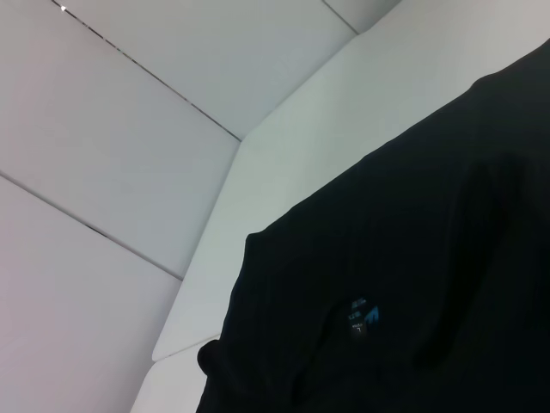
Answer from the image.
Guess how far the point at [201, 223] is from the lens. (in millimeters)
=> Approximately 1079 mm.
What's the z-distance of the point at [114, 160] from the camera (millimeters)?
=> Approximately 1015 mm.
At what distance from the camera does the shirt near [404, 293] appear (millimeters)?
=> Approximately 452 mm.
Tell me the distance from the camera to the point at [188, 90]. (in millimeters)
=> Approximately 1146 mm.
